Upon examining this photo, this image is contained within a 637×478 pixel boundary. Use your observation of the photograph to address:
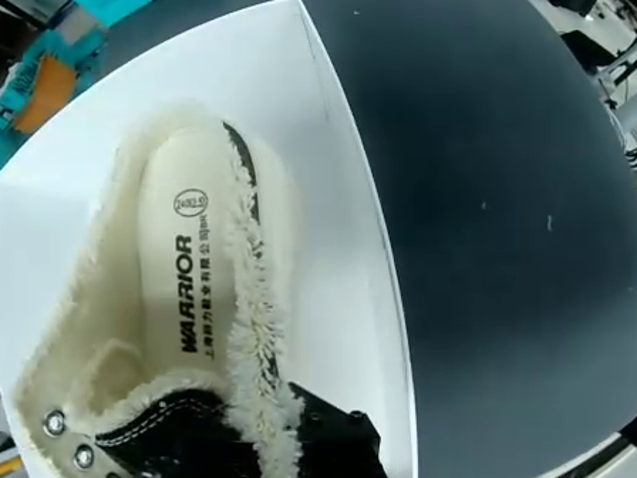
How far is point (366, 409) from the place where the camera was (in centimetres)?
21.1

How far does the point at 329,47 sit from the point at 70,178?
288 millimetres

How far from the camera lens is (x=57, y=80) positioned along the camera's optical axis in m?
0.94

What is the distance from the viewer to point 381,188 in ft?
0.80

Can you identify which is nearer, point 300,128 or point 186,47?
point 186,47

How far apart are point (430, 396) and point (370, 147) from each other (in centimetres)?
21.3

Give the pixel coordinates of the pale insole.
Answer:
[188,251]

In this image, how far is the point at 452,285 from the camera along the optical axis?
0.737ft

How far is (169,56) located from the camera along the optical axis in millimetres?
132

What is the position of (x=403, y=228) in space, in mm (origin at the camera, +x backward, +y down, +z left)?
(-236, -10, -68)

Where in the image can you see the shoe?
[120, 359]

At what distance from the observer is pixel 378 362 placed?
0.22 meters

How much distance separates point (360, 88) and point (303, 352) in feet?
0.79

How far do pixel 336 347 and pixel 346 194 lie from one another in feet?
0.40

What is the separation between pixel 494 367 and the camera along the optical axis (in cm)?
20.8

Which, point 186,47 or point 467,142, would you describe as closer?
point 186,47

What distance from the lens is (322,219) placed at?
0.790 feet

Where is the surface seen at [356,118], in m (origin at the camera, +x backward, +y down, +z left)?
(-0.256, -0.109, -0.036)

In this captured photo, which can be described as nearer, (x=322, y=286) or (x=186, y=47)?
(x=186, y=47)
